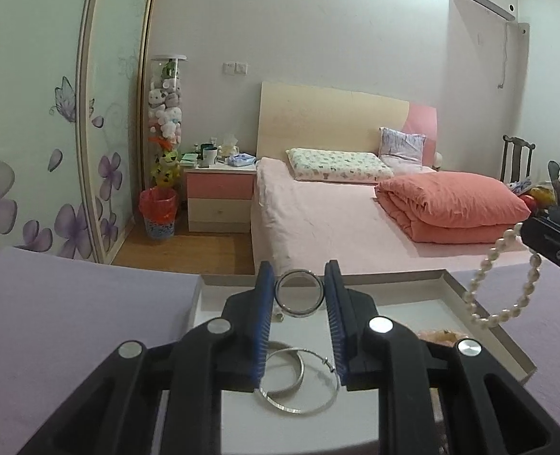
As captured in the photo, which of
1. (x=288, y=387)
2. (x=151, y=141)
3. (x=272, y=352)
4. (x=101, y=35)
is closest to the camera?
(x=288, y=387)

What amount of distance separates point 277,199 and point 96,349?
50.21 inches

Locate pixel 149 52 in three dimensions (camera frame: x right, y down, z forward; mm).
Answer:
(-985, -1240, 1718)

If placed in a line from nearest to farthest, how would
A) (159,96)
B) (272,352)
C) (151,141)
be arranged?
(272,352) → (159,96) → (151,141)

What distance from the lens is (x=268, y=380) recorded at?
24.2 centimetres

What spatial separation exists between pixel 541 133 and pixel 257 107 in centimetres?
269.4

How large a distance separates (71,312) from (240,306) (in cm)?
30.2

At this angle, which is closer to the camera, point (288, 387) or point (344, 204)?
point (288, 387)

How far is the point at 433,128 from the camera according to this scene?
214.4cm

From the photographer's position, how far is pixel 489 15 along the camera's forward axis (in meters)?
1.768

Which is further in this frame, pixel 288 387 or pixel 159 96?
pixel 159 96

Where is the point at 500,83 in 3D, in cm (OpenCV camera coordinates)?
(224.5, -142.1, 209.9)

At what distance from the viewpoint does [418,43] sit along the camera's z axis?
6.216 ft

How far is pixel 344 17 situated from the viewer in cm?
176.8

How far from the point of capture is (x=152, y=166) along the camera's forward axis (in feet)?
6.522

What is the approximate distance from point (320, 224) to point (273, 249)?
0.866 ft

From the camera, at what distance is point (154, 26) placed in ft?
5.370

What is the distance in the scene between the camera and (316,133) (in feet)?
6.797

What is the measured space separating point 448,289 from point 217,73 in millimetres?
2043

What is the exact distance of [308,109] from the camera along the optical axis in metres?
1.998

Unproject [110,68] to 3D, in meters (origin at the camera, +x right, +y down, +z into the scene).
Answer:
(-0.972, -0.850, 1.271)

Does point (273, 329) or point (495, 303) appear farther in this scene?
point (495, 303)

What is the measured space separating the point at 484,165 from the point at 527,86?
3.402 ft
